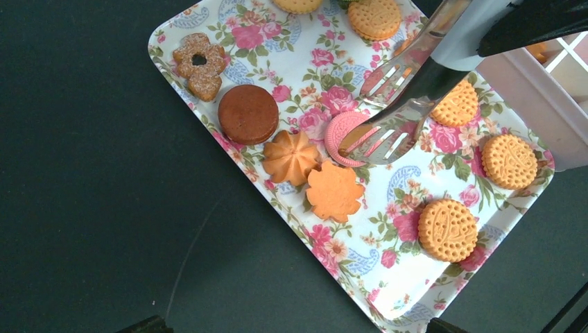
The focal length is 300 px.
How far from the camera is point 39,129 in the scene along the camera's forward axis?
0.698ft

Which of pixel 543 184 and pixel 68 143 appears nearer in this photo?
pixel 68 143

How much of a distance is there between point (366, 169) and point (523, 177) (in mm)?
135

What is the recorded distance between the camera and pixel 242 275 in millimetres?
213

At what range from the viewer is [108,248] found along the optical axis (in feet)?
0.668

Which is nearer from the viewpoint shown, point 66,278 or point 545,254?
point 66,278

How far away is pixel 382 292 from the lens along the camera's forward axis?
0.224 meters

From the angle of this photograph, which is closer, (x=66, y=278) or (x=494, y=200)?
(x=66, y=278)

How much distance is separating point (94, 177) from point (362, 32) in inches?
9.47

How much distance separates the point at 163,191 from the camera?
217 millimetres

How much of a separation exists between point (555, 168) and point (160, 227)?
1.101 ft

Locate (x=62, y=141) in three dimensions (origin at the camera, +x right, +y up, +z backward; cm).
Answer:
(-16.7, 2.0, -21.3)

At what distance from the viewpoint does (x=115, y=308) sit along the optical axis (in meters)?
0.197

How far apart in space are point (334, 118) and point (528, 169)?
0.171m

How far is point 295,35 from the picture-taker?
25.6 centimetres

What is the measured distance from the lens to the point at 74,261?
199 mm

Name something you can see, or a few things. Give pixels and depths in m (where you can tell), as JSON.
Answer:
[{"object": "orange swirl", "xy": [292, 157], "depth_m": 0.220}, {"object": "pink cookie", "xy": [344, 127]}, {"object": "flower-patterned tray", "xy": [416, 277], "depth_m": 0.230}]

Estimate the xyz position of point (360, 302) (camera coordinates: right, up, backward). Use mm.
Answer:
(43, -91, -205)
